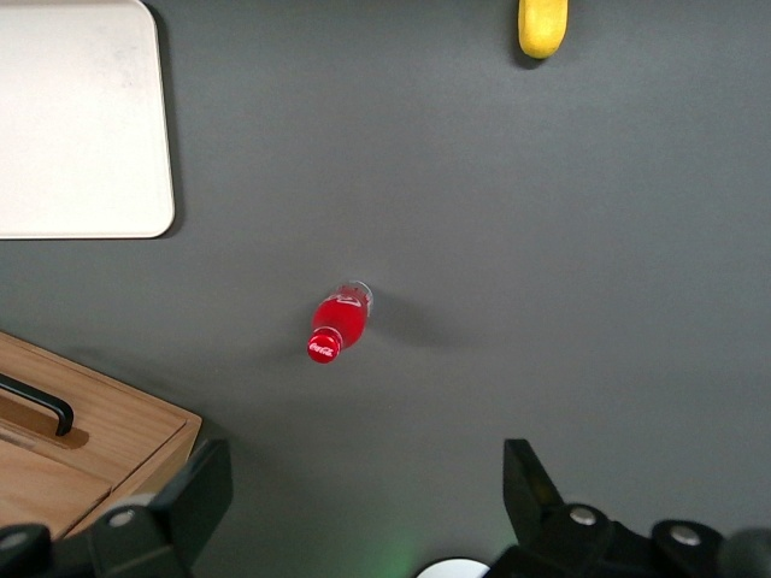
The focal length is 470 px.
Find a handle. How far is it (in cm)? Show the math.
Location: (9, 384)
Endpoints: (12, 378), (71, 427)
Size in the image = √((71 - 12)² + (427 - 378)²) = 77 px
Physical size ≈ 8.5 cm
Depth = focal length × physical size / size in the image = 470 × 8.5 / 77 = 51.9 cm
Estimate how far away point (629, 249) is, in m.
0.566
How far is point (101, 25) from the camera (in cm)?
53.1
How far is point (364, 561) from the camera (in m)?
0.662
